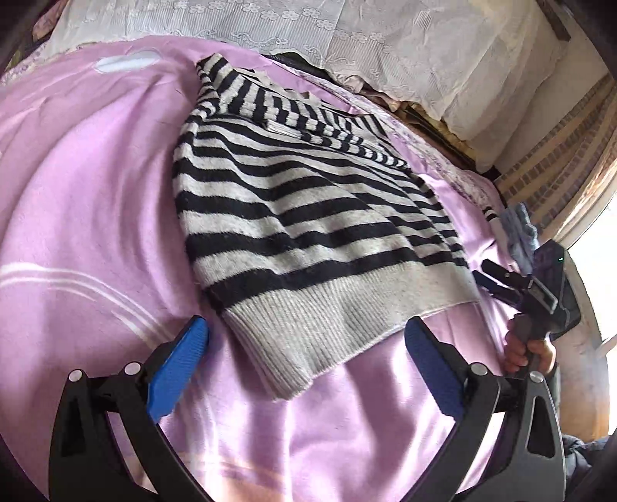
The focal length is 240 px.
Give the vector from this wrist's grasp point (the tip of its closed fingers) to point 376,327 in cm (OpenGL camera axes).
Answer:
(4.9, -1.7, -2.3)

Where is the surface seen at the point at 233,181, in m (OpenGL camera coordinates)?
(-0.052, 0.050, -0.157)

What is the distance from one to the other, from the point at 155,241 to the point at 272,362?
0.291ft

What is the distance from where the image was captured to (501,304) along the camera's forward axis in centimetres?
30.4

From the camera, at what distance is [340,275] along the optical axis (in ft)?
0.557

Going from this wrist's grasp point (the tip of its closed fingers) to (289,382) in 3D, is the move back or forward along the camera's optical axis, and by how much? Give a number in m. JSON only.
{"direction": "back", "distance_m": 0.024}

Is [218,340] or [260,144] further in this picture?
[260,144]

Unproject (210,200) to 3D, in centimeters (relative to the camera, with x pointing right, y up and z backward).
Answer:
(-5.9, 3.3, -13.6)

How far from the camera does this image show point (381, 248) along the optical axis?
20.3 cm

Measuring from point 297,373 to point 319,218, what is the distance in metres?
0.119

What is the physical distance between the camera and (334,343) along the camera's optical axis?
134 millimetres

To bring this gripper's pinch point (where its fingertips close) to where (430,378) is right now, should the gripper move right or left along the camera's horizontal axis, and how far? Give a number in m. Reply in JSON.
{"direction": "right", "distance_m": 0.050}

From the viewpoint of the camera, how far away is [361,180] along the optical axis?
25.9 centimetres

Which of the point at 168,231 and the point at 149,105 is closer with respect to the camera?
the point at 168,231

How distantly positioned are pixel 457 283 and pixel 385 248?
0.125 m

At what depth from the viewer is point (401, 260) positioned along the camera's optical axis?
208 mm

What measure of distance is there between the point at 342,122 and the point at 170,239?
14.27 inches

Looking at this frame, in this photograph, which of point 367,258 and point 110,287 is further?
point 367,258

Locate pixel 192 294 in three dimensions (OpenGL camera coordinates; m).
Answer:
(-0.057, -0.021, -0.108)

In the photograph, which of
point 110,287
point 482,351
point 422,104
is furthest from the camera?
point 422,104

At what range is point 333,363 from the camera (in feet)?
0.410

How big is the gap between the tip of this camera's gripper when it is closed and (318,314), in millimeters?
13

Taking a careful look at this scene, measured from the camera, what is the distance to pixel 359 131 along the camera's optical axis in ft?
1.251

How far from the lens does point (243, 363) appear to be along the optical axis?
0.350ft

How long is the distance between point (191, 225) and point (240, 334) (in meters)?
0.064

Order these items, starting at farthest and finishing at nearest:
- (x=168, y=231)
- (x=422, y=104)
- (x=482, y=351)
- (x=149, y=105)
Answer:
1. (x=422, y=104)
2. (x=482, y=351)
3. (x=149, y=105)
4. (x=168, y=231)

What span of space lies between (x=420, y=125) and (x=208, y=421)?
949mm
